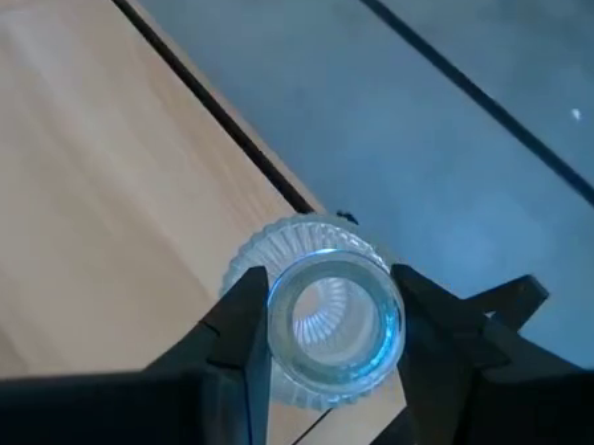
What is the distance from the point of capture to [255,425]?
0.082m

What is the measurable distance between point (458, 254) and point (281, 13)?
1.076 meters

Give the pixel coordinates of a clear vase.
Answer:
[326,319]

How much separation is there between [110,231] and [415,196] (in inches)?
48.12

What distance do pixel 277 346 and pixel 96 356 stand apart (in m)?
0.203

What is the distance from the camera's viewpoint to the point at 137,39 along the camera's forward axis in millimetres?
352

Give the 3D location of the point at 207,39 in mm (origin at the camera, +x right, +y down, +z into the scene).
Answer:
(-316, -648, 1505)

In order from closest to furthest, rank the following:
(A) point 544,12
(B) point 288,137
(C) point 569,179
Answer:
(B) point 288,137, (C) point 569,179, (A) point 544,12

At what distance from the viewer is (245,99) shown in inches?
56.36

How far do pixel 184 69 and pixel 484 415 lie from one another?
36.7 centimetres

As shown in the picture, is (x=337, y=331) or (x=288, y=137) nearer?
(x=337, y=331)

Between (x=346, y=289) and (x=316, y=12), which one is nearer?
(x=346, y=289)

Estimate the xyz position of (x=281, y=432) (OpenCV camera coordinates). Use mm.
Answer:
(-9, 125, 257)

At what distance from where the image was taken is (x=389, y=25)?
1691 millimetres

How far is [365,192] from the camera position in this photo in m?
1.367

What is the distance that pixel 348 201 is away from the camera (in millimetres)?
1344

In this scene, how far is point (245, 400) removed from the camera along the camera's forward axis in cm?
7.0

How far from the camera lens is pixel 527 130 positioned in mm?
1592
